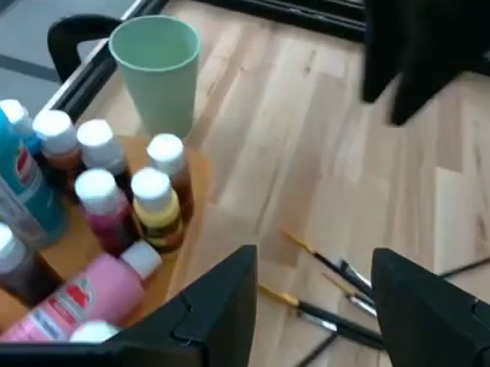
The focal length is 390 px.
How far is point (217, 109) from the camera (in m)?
0.47
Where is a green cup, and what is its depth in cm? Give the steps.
Location: (159, 73)
Opposite edges: (121, 71), (196, 78)
Size in pixels = sqrt((196 - 121)^2 + (78 - 71)^2) = 75 px
Actual size ≈ 6.7 cm
Distance = focal length * actual size / size in pixels = 390 * 6.7 / 75 = 34.8 cm
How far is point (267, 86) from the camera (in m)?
0.50
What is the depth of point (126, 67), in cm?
34.1
